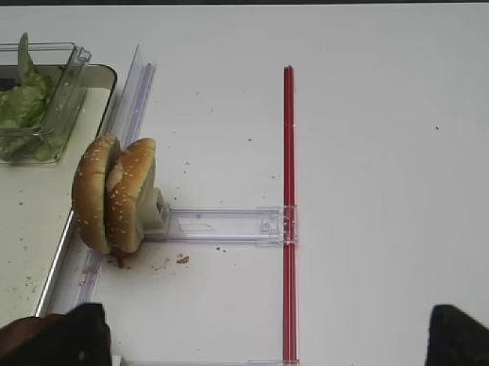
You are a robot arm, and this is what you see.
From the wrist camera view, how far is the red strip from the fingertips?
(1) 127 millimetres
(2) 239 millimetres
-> 2
